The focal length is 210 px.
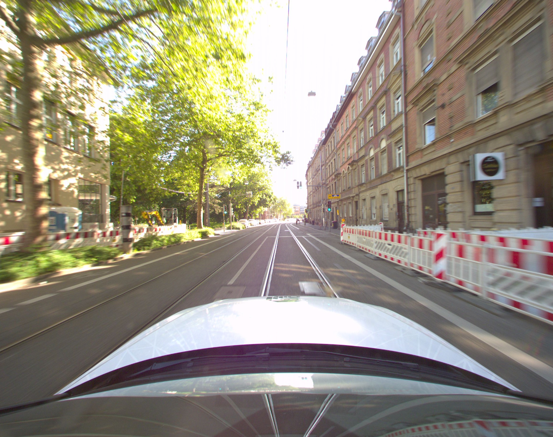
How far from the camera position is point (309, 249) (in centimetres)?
1012

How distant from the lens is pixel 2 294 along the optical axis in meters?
4.70

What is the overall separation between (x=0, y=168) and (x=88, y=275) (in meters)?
9.22

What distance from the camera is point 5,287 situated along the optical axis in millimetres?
5057

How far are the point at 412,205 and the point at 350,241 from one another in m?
4.56

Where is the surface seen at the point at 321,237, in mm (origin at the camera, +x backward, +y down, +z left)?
(-16325, 1600, -3274)

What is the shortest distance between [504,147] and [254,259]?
9574 mm

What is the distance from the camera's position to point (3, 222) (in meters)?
9.90

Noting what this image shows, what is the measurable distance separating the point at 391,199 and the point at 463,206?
574 centimetres

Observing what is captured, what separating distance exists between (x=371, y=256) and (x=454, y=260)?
142 inches

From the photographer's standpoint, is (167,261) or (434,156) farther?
(434,156)

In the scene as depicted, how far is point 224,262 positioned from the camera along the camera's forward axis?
24.6 ft

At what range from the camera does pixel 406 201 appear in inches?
493

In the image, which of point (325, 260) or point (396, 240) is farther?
point (325, 260)

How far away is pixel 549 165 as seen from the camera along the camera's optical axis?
646cm

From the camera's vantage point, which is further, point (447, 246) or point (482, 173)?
point (482, 173)

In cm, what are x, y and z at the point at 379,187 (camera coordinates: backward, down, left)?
(-1625, -227, -779)

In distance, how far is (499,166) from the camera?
7.04 m

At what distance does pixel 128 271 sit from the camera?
6479 millimetres

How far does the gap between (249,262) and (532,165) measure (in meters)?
9.84

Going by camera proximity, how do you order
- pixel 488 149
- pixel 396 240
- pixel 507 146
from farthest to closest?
pixel 488 149, pixel 507 146, pixel 396 240

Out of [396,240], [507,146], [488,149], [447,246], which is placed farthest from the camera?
[488,149]

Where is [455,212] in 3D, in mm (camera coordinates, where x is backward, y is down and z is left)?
(-9231, -194, -7801)
